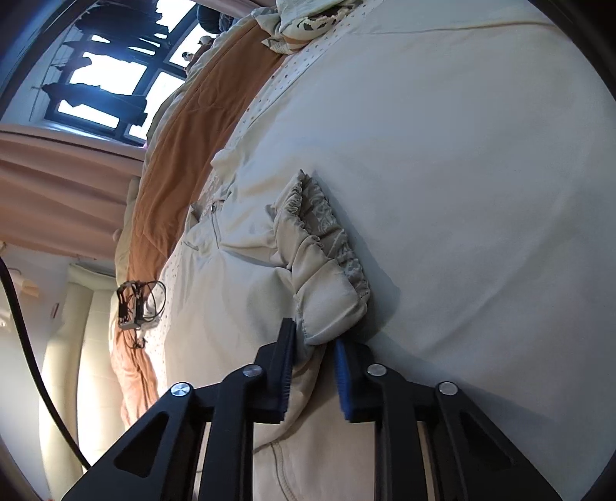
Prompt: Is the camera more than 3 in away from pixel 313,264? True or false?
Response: true

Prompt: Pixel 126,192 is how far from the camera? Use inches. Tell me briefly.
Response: That's 42 in.

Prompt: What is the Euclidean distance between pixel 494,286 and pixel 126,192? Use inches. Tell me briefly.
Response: Just about 65 in.

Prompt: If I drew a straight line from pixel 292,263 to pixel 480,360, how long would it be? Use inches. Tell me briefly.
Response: 4 in or so.

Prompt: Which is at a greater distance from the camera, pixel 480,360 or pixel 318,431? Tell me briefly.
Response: That would be pixel 318,431.

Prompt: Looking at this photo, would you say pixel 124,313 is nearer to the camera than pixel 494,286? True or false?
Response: false

